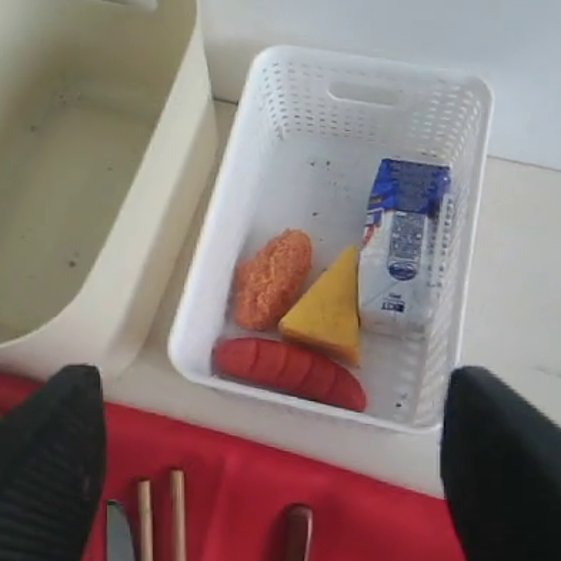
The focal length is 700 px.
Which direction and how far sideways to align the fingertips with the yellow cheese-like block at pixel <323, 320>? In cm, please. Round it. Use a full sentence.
To be in line with the yellow cheese-like block at pixel <323, 320>, the fingertips should slide 3 centimeters to the right.
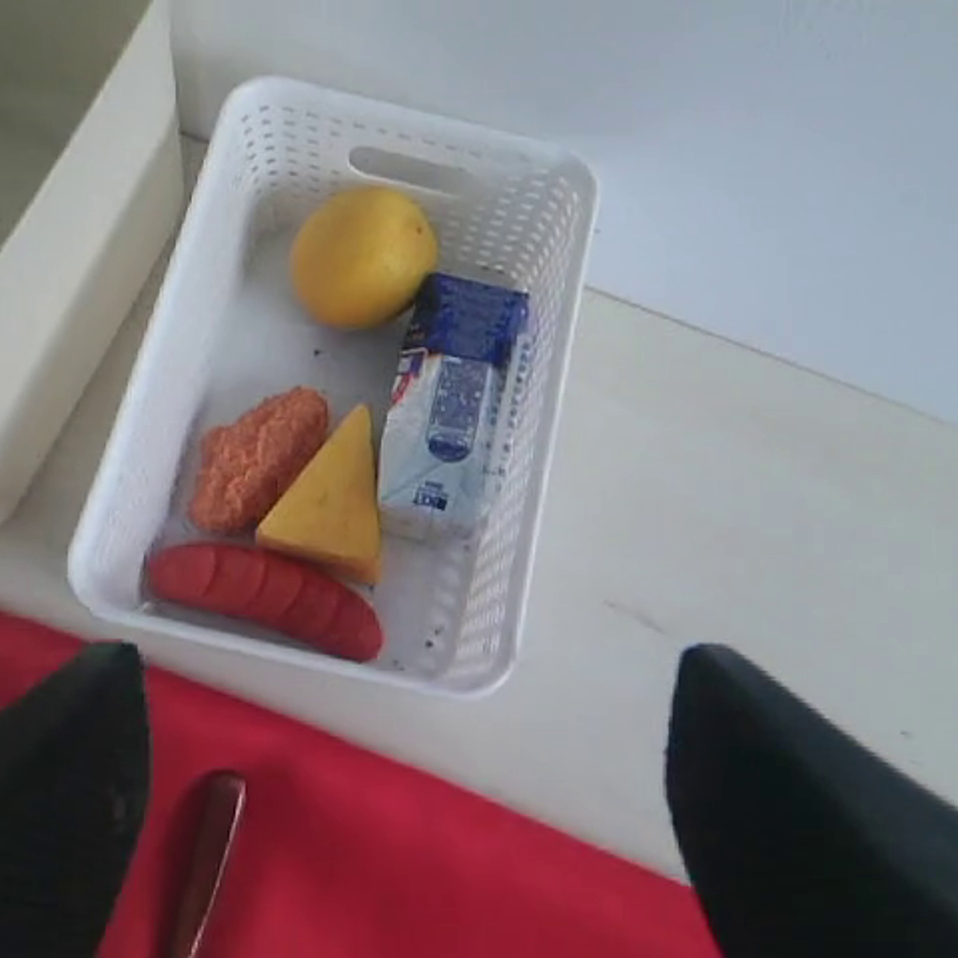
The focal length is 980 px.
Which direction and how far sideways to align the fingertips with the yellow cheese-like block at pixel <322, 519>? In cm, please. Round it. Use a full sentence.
To be in line with the yellow cheese-like block at pixel <322, 519>, the fingertips should slide 3 centimeters to the left.
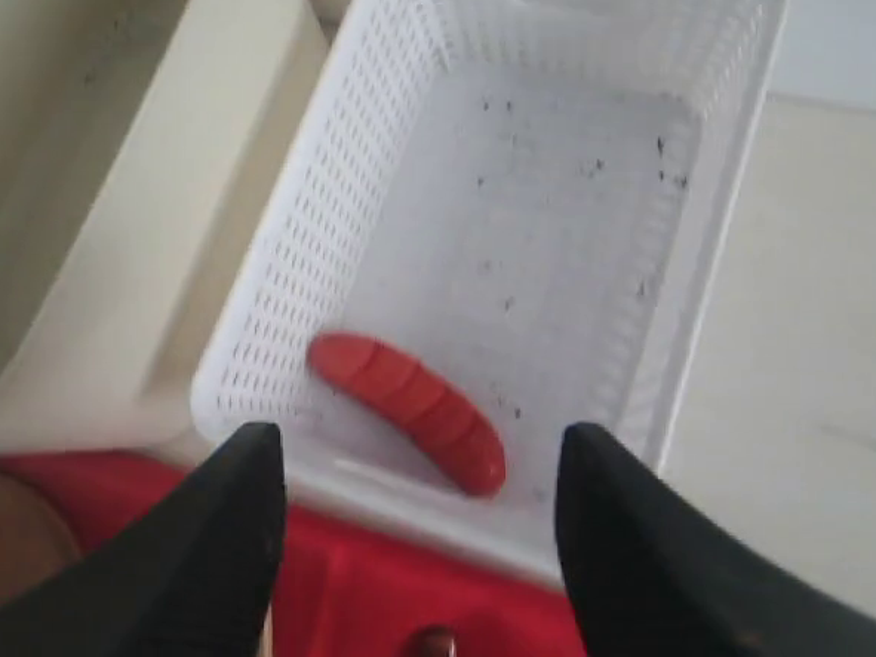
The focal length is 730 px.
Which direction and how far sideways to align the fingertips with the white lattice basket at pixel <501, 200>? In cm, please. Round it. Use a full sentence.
To be in line with the white lattice basket at pixel <501, 200>, the fingertips should slide 4 centimeters to the right.
